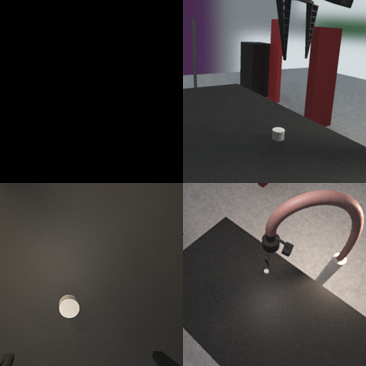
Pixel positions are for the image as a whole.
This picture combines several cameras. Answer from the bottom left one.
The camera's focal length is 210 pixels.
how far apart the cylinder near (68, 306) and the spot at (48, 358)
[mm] About 107 mm
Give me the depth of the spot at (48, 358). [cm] About 32.2 cm
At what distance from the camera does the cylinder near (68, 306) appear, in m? About 0.288 m
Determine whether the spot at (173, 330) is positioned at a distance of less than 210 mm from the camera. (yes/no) No
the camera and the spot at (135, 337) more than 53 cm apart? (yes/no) No
